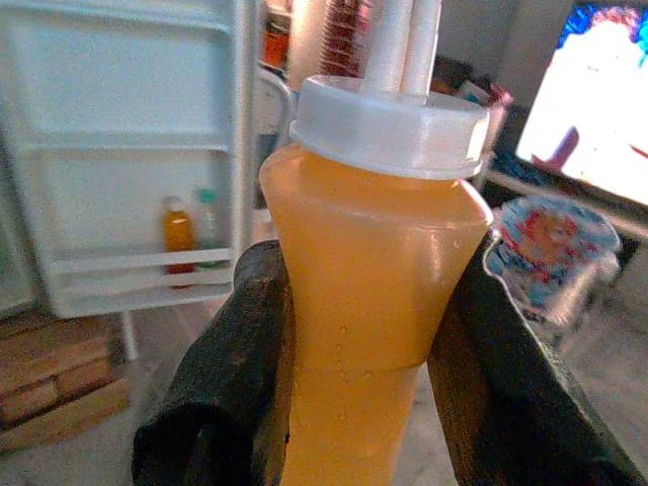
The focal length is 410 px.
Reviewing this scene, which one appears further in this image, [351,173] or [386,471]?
[386,471]

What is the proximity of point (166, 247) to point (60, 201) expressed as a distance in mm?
205

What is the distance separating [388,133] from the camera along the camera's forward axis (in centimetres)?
6.2

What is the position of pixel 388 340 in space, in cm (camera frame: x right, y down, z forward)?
(1.2, 1.9, 7.7)

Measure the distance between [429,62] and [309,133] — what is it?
0.024 m

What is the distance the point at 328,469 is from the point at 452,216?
0.070 meters

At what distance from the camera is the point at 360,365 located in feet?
0.262

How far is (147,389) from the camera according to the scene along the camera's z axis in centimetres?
101.1

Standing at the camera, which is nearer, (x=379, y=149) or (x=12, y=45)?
(x=379, y=149)

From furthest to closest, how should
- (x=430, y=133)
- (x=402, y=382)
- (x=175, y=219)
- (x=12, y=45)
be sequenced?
(x=175, y=219), (x=12, y=45), (x=402, y=382), (x=430, y=133)

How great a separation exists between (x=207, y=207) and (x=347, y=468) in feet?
2.611

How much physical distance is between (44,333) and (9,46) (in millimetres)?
600

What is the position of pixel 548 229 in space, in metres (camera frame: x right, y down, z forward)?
(0.804, -0.036, 1.478)

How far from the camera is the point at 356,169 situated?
2.71 inches

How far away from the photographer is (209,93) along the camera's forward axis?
74.0 centimetres

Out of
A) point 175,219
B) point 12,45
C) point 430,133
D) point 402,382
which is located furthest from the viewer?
point 175,219

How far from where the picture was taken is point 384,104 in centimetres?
6.1

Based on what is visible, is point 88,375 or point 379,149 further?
point 88,375

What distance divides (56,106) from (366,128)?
0.765 meters

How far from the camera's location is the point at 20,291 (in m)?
0.806

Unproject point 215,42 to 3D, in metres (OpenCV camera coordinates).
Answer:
(-0.189, -0.336, 0.693)

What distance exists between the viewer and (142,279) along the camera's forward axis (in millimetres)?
811

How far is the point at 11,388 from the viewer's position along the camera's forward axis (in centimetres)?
81.3
